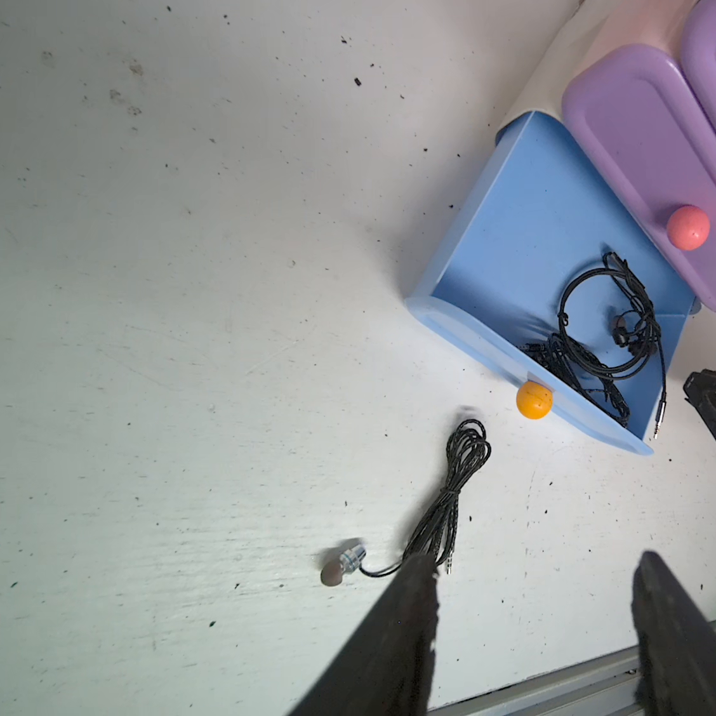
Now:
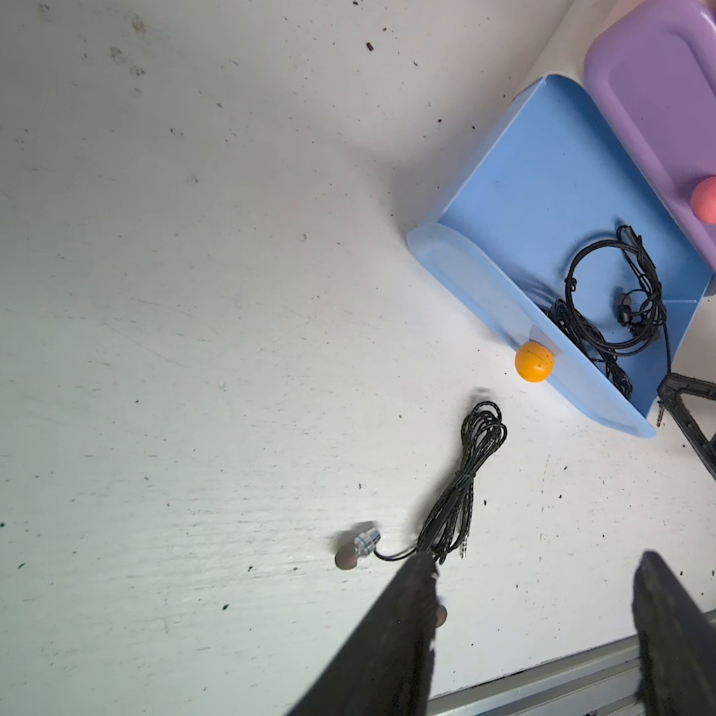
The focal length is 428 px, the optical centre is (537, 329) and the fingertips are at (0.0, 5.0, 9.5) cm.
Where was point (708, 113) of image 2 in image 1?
[678, 149]
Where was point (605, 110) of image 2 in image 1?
[584, 146]
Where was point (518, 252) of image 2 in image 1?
[511, 292]
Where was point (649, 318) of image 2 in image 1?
[644, 336]
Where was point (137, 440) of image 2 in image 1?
[128, 462]
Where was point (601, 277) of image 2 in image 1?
[594, 300]
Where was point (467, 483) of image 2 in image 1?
[452, 500]
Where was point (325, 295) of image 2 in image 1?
[313, 319]
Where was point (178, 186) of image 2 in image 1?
[171, 218]
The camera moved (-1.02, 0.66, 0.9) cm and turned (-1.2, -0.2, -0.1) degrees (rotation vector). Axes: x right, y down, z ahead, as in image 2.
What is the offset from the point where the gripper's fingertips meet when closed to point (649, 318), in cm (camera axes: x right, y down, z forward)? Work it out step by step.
Match in image 1: (644, 336)
Lens distortion: small
Without the rotation = (644, 336) rotated by (1.2, 0.2, 0.1) degrees = (646, 327)
Shift in y = 327 - 318 = 9 px, too small to triangulate
Depth by eye ≈ 33.3 cm
Right of the camera = (x - centre x) × depth / focal length = (649 - 537) × 33.3 / 428 = 8.7 cm
Down from the camera = (y - centre y) × depth / focal length = (318 - 329) × 33.3 / 428 = -0.9 cm
Offset = (right, down, depth) - fingertips = (8.7, -0.9, 33.3) - (0.0, 5.0, 9.5) = (8.7, -5.9, 23.8) cm
Between the fingers? no
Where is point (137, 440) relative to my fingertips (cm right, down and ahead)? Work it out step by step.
Match in image 1: (128, 462)
Lens distortion: small, but non-square pixels can throw off triangulation
Depth by eye ≈ 18.3 cm
Right of the camera ≈ -17.2 cm
Down from the camera ≈ 4.5 cm
Offset = (right, down, depth) - fingertips = (-17.2, 4.5, 18.3) - (0.0, 5.0, 9.5) = (-17.2, -0.5, 8.8) cm
Between the fingers? no
